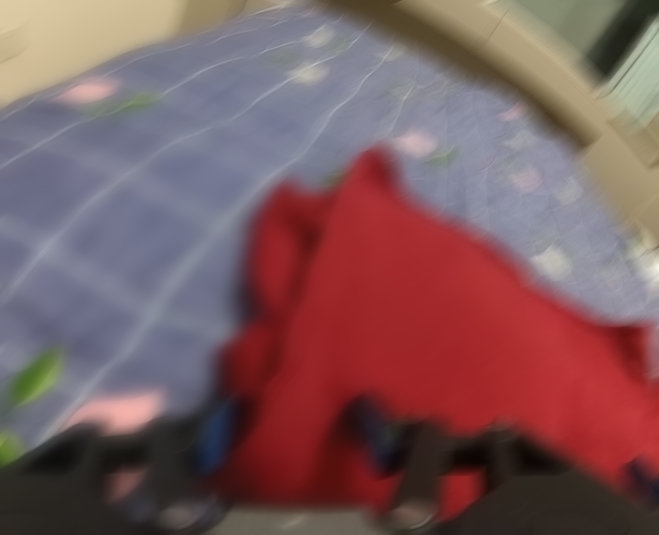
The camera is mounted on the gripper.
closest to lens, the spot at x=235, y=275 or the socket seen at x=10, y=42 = spot at x=235, y=275
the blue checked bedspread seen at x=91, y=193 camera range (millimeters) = 191
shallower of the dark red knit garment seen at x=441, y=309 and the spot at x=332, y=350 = spot at x=332, y=350
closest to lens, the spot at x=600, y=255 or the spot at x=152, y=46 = spot at x=152, y=46
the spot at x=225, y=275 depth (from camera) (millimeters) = 202
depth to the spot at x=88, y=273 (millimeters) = 165
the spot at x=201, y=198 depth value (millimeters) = 230
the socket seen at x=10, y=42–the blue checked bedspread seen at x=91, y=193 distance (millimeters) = 1047
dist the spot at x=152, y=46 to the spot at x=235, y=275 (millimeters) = 346
